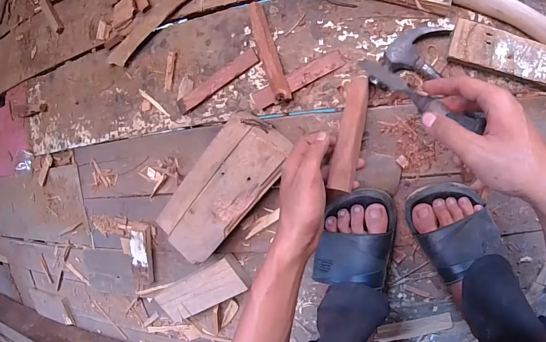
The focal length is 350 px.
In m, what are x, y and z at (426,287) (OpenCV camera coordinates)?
(0.236, 0.190, 0.506)

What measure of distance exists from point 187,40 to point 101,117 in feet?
0.774

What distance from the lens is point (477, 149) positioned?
0.248 meters

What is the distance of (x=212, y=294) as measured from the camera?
59.0cm

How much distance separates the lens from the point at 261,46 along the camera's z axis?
476 mm

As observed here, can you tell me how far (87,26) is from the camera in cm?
60.2

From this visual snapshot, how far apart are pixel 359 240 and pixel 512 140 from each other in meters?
0.278

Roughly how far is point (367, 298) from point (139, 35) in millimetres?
530

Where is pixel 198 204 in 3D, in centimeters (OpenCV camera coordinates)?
(-11.4, 5.0, 52.5)

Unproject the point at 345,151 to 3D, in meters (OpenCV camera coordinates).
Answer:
(0.087, -0.023, 0.419)

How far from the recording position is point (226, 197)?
50.6 centimetres

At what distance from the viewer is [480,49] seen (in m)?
0.371

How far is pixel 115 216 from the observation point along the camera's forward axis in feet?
2.160

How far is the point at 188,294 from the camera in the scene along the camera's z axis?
60.5 centimetres

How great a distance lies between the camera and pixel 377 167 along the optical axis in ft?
1.560

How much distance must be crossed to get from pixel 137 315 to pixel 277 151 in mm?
522

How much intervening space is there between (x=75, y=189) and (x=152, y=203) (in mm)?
228
